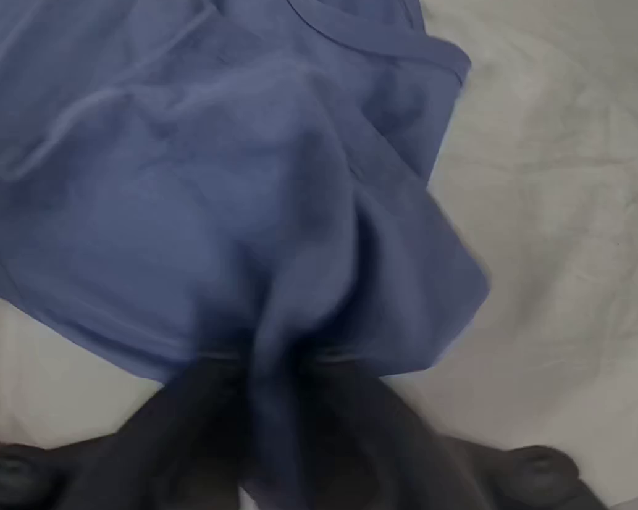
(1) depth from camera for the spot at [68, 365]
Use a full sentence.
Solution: The camera sees the spot at [68, 365] at a depth of 0.12 metres.
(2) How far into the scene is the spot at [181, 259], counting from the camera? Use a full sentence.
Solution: The distance between the camera and the spot at [181, 259] comes out to 0.12 metres.
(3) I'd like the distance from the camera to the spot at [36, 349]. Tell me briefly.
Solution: The depth at the spot at [36, 349] is 0.12 metres.
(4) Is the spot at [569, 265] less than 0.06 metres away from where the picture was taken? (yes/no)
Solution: No
